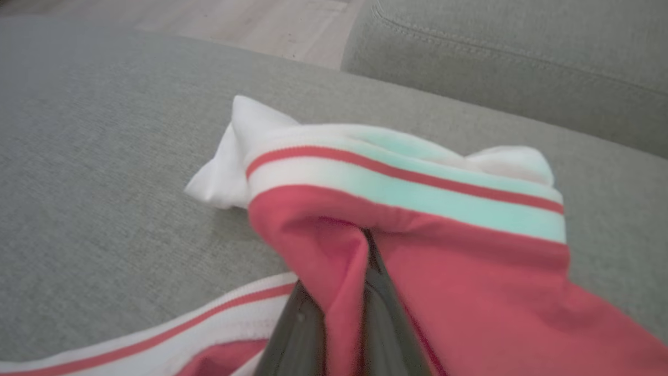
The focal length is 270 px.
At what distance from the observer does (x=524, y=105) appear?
0.842 feet

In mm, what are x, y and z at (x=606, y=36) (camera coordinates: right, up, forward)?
(220, 123, 215)

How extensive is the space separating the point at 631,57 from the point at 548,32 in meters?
0.07

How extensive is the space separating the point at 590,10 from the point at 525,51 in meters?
0.06

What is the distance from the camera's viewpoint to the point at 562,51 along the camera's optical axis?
0.23 metres

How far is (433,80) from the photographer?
11.19 inches

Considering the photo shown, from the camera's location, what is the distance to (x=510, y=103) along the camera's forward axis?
0.26 meters

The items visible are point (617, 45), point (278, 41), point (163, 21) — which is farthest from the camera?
point (163, 21)

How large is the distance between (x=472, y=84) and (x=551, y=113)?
0.252ft

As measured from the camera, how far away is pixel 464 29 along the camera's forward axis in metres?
0.25

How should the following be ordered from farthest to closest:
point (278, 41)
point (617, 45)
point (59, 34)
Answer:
point (278, 41), point (59, 34), point (617, 45)

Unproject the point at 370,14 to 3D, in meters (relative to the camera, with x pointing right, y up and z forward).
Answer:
(0.040, 0.191, 0.316)

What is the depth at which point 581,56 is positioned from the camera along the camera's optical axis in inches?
8.77

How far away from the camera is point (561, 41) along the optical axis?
8.91 inches

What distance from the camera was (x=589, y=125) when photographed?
0.24 meters

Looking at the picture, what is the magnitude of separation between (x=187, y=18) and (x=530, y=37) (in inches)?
42.04

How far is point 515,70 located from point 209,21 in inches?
38.75

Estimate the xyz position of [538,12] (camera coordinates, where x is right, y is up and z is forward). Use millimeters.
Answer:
(172, 148, 232)

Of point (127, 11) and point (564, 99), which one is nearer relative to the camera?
point (564, 99)

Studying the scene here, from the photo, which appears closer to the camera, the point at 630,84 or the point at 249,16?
the point at 630,84

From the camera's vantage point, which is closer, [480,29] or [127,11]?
[480,29]

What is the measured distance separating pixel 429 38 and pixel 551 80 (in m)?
0.12

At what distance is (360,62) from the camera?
13.15 inches
